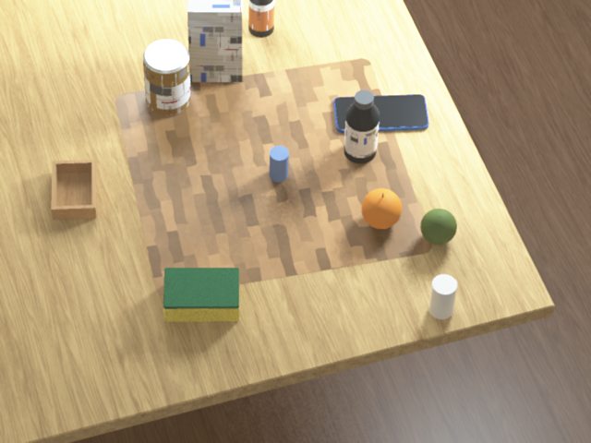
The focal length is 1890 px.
* **depth at the tray @ x=74, y=189 (metres):** 2.98
* **d_depth(the point at x=493, y=175, the cylinder @ x=279, y=163) (metres):** 0.84
* **the point at x=441, y=293 z distance from camera (metres):** 2.80
* **the phone @ x=390, y=111 distance from viewpoint (metres):** 3.09
* **range to the point at x=122, y=365 (metres):** 2.79
* **the point at x=154, y=106 observed depth (metres):** 3.07
* **line length the cylinder @ x=279, y=163 to the tray @ x=74, y=189 (metres):** 0.33
* **depth reading for the point at x=341, y=113 (metres):** 3.09
